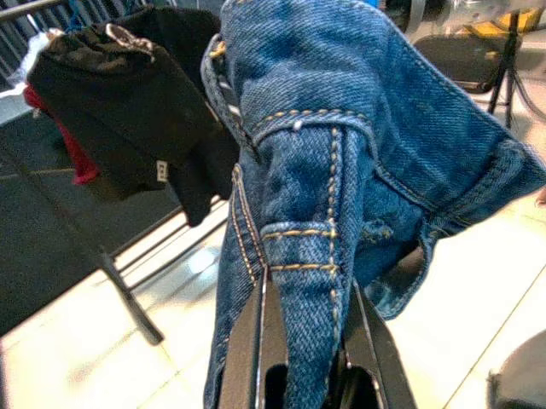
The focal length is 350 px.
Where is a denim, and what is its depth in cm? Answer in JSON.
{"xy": [370, 161], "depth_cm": 8.9}
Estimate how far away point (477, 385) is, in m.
0.80
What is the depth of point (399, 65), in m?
0.11
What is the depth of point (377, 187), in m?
0.12
